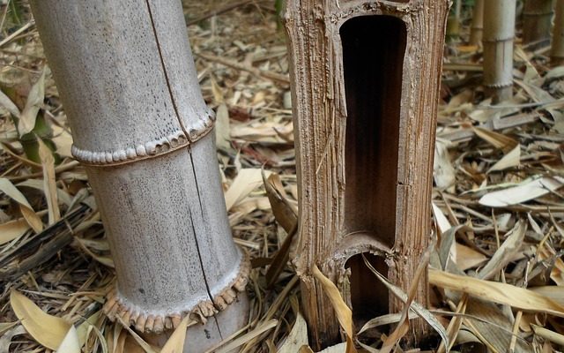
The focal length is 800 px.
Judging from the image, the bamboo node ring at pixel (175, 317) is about 11 cm long.
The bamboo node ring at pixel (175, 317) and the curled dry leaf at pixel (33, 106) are 26 cm apart.
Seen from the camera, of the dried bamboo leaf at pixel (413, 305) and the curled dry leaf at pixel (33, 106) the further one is the curled dry leaf.
